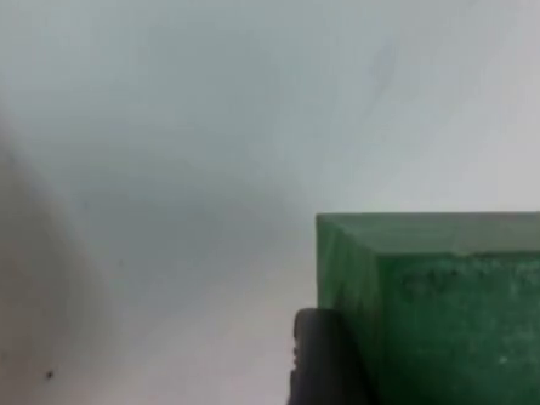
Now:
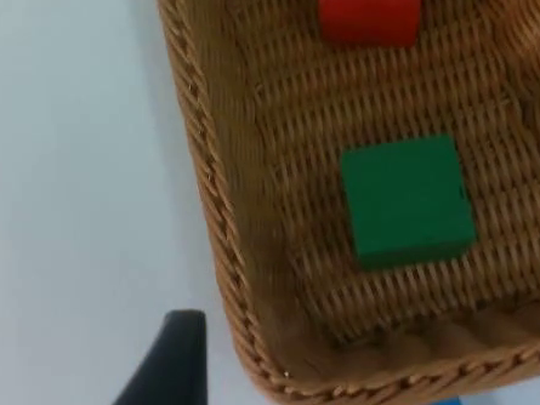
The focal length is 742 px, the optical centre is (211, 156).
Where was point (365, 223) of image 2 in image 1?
out of view
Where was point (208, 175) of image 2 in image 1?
out of view
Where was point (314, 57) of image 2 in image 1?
out of view
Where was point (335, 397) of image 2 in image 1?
out of view
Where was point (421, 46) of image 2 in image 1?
out of view
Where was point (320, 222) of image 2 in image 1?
out of view
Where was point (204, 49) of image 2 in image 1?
out of view
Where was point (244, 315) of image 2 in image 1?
out of view
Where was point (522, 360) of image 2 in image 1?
on the gripper
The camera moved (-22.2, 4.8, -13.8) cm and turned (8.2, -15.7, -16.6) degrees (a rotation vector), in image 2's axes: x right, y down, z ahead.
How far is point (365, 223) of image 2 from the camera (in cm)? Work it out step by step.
In image 1: out of view, so can't triangulate
Estimated depth ≈ 32.6 cm
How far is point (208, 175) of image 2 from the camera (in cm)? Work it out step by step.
In image 1: out of view, so can't triangulate
Estimated depth ≈ 34.6 cm
